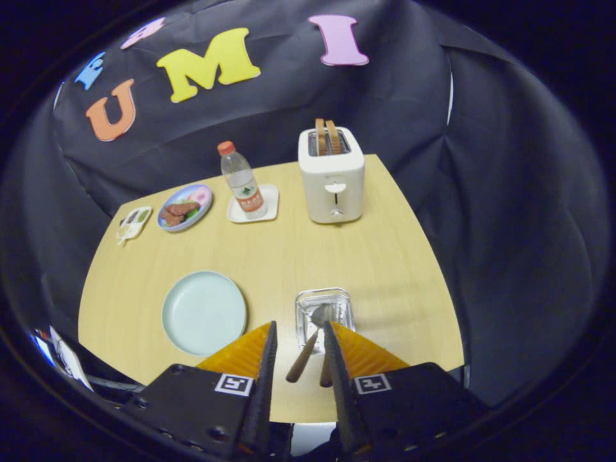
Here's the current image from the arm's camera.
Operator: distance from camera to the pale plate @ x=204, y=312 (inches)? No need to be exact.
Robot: ~14 in.
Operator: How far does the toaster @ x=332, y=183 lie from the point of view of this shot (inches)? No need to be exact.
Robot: ~14 in.
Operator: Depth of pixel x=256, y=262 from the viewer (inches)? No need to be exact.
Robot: ~17 in.
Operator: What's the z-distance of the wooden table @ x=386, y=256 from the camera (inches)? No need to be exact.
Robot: ~16 in.
